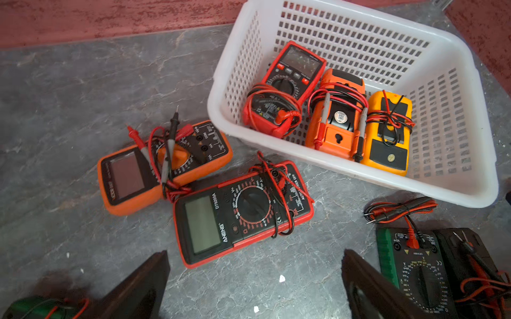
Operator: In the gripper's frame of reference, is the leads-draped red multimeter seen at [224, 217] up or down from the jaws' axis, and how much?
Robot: 8.6 cm down.
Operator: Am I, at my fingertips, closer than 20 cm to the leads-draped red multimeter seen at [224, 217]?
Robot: Yes.
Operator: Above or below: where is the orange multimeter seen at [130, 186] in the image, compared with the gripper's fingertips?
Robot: Above.
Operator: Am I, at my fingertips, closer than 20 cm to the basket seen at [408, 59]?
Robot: No.
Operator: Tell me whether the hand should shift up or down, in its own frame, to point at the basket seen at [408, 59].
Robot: Up.
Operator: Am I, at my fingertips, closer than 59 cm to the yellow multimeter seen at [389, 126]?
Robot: Yes.
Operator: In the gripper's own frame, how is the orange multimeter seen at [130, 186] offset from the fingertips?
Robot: 15.7 cm left / 4.6 cm down / 12.7 cm forward.
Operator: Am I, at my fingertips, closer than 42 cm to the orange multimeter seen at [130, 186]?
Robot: Yes.
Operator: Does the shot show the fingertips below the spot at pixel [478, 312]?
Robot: No.
